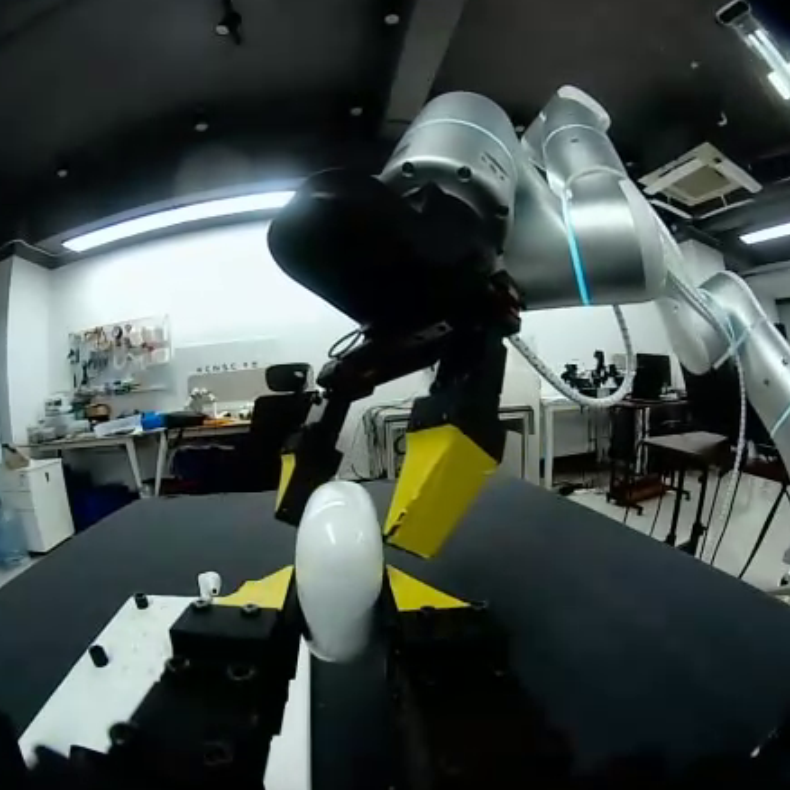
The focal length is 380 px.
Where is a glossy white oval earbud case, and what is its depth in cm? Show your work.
Position in the image: (338, 540)
Opposite edges: (296, 571), (383, 571)
Size in the image = 383 - 296 = 87 px
Real size ≈ 2.7 cm
Distance = focal length * real size / size in the image = 380 * 2.7 / 87 = 11.8 cm
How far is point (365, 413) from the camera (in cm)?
287.6
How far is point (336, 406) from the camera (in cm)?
21.0
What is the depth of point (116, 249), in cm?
290.5
